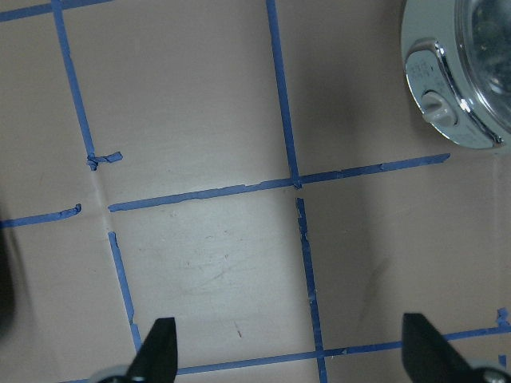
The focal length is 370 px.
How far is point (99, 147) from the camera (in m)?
0.44
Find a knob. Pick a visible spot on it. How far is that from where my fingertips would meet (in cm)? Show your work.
Where the fingertips would meet: pixel (286, 325), depth ≈ 16.0 cm
Knob: pixel (439, 113), depth ≈ 34.8 cm
Forward = object depth - fingertip depth = 34.8 - 16.0 = 18.8 cm
Right of the fingertips ≈ 15.9 cm
Down from the fingertips ≈ -13.1 cm
Straight-line distance = sqrt(forward^2 + right^2 + down^2) = sqrt(18.8^2 + 15.9^2 + (-13.1)^2) = 27.9 cm
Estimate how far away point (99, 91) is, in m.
0.43
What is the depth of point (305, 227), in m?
0.46
